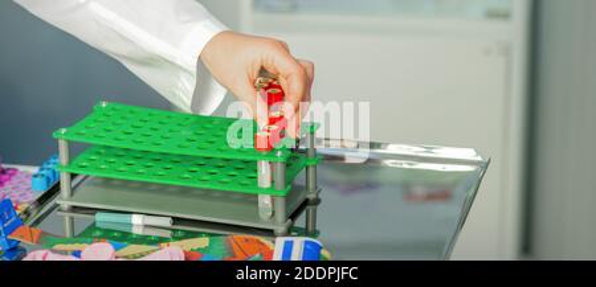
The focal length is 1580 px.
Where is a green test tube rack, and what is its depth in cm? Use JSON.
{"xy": [183, 158], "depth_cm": 138.2}
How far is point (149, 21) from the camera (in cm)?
145.5
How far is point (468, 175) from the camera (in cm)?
144.1
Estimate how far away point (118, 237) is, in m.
1.314
